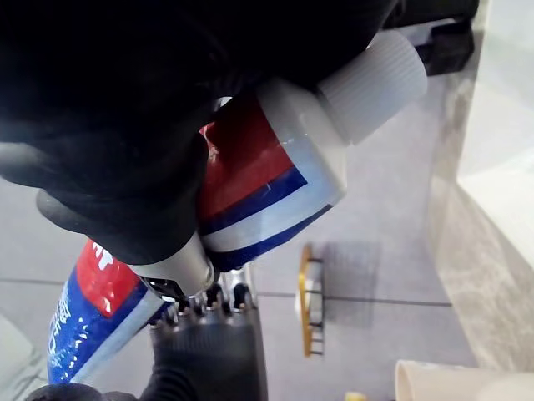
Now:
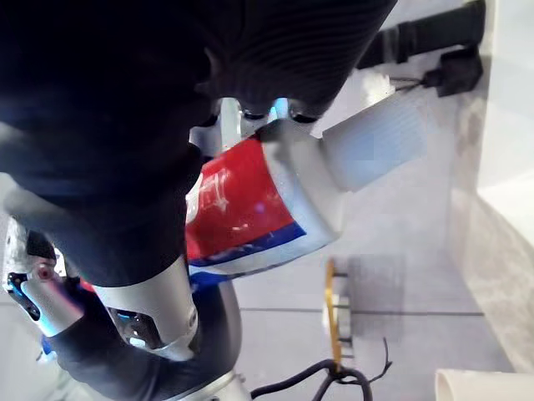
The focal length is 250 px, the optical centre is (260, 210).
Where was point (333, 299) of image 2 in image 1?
[306, 284]
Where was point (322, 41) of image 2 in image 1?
on the gripper
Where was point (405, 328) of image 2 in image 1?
[376, 315]
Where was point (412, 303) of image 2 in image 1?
[384, 291]
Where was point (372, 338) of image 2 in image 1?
[343, 324]
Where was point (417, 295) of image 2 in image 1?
[389, 283]
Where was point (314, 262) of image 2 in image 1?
[291, 247]
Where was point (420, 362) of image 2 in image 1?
[387, 348]
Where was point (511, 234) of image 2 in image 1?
[487, 224]
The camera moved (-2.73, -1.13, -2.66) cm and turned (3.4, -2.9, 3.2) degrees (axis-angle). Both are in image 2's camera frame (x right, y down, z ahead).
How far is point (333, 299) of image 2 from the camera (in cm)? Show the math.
Same point in image 1: (306, 284)
Lens distortion: small
Without the rotation = (306, 284) rotated by (-3.4, 2.9, -3.2) degrees = (325, 298)
Shift in x = 325 - 333 = -8 px, too small to triangulate
Estimated depth ≈ 59.0 cm
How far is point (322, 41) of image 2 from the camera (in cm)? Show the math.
Same point in image 1: it moves with the camera, so can't triangulate
Estimated depth ≈ 5.6 cm
